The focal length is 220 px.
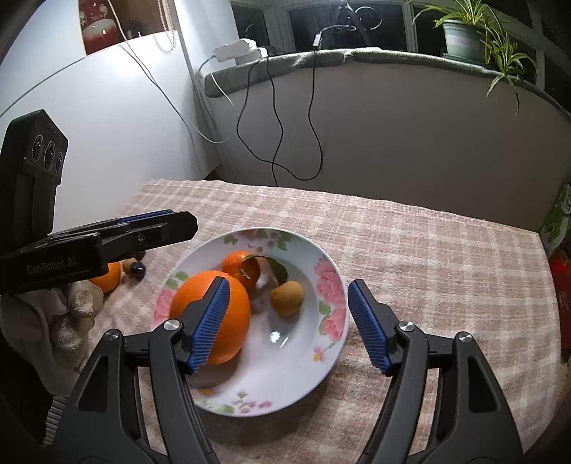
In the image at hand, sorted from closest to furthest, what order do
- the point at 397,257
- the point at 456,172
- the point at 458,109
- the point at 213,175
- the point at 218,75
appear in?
the point at 397,257 < the point at 458,109 < the point at 456,172 < the point at 218,75 < the point at 213,175

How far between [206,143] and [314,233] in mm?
591

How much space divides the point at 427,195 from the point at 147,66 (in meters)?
0.841

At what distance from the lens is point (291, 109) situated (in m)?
0.495

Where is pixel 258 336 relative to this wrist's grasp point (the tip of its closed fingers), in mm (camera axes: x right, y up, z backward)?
(-26, -60, -45)

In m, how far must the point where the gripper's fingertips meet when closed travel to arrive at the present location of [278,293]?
0.051

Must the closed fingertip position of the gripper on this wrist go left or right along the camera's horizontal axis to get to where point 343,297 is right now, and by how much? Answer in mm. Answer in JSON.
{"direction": "right", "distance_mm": 42}

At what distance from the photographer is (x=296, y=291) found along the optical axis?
0.573 feet

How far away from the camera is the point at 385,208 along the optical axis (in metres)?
0.265

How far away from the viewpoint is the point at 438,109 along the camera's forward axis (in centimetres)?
35.1

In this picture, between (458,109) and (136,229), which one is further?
(458,109)

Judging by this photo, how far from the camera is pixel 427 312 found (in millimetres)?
160

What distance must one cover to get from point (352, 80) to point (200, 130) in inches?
19.18

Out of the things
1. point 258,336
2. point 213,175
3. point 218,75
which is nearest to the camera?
point 258,336

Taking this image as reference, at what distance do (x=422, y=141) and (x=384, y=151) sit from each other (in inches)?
4.04

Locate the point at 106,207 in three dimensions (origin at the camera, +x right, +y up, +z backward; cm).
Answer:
(-43.3, 4.4, -39.5)

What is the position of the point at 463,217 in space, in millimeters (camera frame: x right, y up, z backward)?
(235, 10, -223)

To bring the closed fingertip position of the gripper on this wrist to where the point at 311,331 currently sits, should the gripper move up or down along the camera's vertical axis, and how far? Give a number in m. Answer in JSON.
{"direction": "down", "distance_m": 0.046}

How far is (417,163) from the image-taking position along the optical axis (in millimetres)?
466

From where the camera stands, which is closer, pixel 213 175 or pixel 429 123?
pixel 429 123

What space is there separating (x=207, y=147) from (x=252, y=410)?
28.98 inches

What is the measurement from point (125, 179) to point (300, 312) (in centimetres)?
52.5

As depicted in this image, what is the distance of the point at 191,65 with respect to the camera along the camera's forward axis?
50.1cm

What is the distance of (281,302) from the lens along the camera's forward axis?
0.172 meters

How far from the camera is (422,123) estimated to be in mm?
395

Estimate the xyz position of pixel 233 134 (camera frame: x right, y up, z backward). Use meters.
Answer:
(-0.166, 0.281, -0.625)
